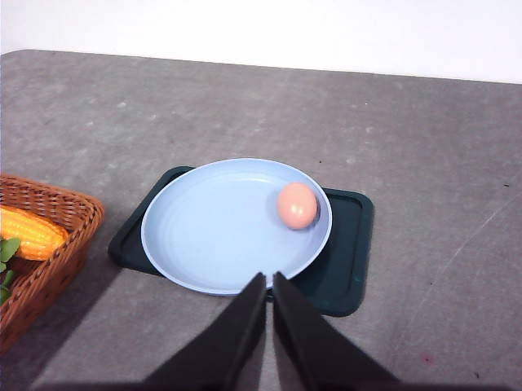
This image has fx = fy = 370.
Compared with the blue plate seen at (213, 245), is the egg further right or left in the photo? Right
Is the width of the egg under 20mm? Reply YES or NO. NO
